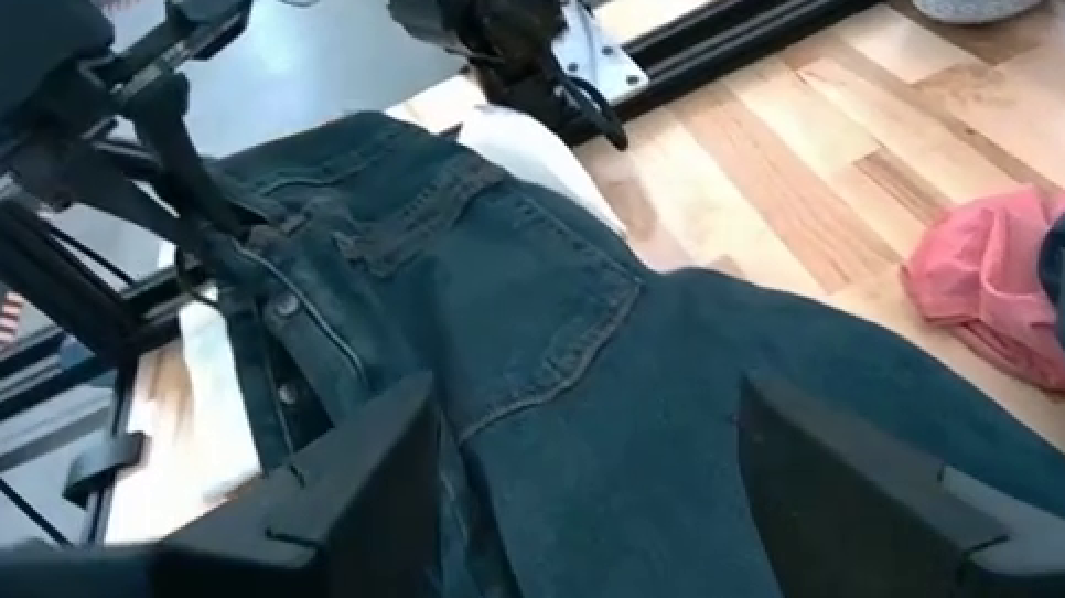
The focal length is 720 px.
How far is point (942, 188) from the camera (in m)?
0.387
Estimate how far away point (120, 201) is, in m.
0.318
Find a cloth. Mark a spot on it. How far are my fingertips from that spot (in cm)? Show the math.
Where the fingertips would meet: pixel (604, 418), depth ≈ 10.9 cm
Cloth: pixel (971, 265), depth ≈ 31.5 cm
Forward = object depth - fingertip depth = 31.5 - 10.9 = 20.6 cm
Right of the fingertips ≈ 18.4 cm
Down from the fingertips ≈ -3.2 cm
Straight-line distance = √(forward² + right² + down²) = √(20.6² + 18.4² + (-3.2)²) = 27.8 cm
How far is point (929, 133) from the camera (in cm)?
41.7
